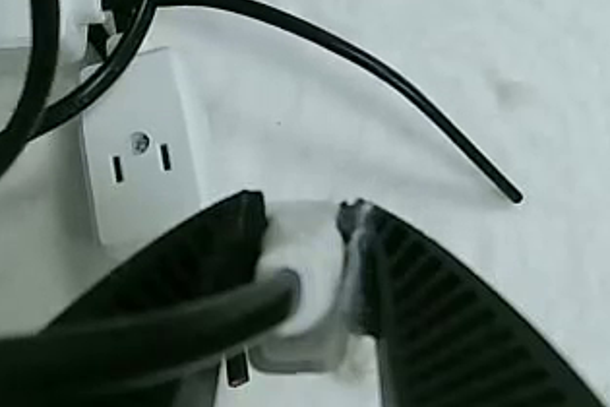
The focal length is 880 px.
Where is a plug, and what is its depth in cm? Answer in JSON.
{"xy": [140, 150], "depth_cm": 21.5}
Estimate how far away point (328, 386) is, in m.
0.22
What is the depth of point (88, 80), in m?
0.22
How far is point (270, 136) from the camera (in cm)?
23.7
